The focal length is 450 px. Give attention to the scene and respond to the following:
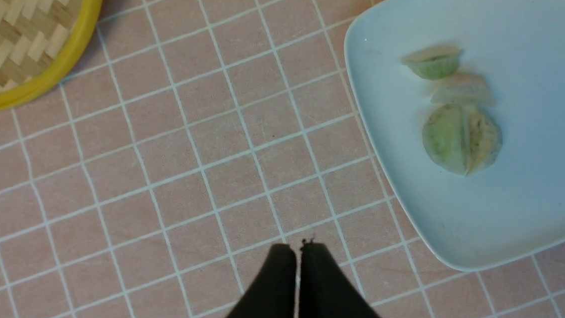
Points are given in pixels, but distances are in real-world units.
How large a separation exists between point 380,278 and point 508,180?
0.442 ft

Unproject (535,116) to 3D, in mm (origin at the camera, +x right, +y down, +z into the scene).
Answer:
(214, -36, 383)

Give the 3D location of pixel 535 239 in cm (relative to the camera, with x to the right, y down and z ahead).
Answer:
(20.8, 6.6, 37.1)

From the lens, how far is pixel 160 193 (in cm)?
39.5

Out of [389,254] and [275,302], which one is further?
[389,254]

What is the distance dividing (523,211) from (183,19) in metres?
0.337

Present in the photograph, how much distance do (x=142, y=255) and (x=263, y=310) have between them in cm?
33.4

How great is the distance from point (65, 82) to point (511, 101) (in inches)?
15.34

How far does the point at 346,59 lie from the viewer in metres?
0.371

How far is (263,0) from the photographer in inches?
16.03

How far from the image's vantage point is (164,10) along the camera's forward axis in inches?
16.20

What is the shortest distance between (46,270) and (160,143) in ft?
0.478

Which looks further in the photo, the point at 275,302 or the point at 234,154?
the point at 234,154

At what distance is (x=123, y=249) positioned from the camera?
0.392 meters

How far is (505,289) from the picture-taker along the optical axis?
14.67 inches

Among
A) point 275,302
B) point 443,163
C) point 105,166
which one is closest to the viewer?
point 275,302

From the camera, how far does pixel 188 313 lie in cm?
38.3

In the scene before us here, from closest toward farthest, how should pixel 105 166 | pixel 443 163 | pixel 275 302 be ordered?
pixel 275 302 → pixel 443 163 → pixel 105 166

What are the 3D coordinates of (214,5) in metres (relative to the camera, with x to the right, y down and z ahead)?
(-0.061, -0.138, 0.409)

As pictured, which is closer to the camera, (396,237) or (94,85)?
(396,237)

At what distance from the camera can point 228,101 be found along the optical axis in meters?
0.400

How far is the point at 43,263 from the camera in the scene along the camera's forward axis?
1.293 ft

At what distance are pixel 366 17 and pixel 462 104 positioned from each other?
0.108 metres
